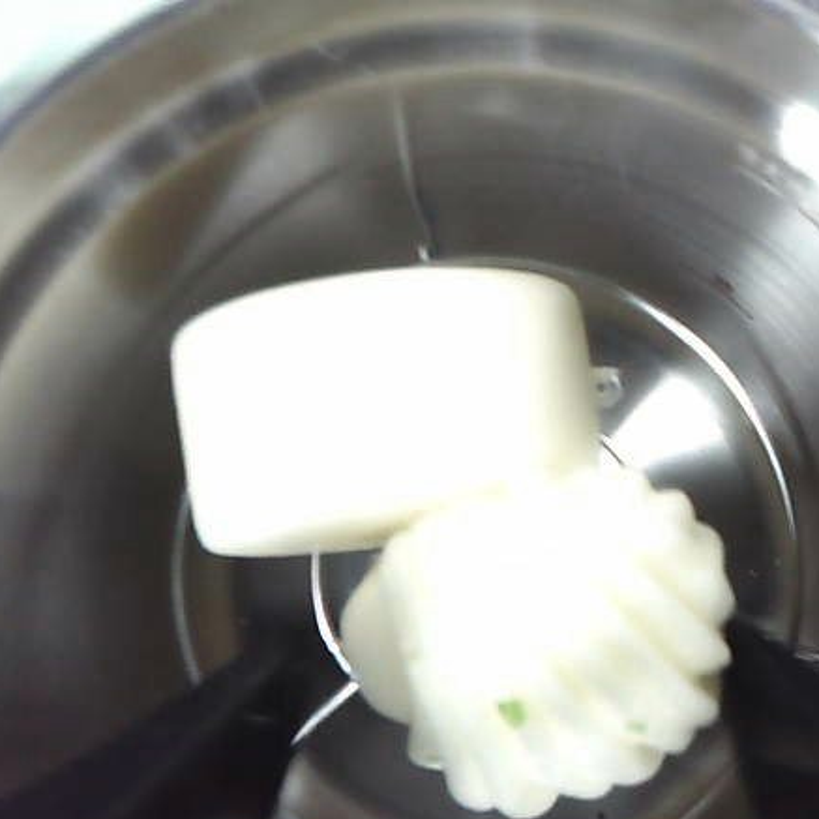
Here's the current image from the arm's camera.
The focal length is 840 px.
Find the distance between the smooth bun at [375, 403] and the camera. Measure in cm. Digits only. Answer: 10.5
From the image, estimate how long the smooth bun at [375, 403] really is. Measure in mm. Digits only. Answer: 55
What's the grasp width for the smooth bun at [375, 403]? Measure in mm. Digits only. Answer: 32
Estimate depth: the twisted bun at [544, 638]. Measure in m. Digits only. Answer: 0.097
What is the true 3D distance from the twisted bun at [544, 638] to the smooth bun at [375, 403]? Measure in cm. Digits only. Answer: 3.5
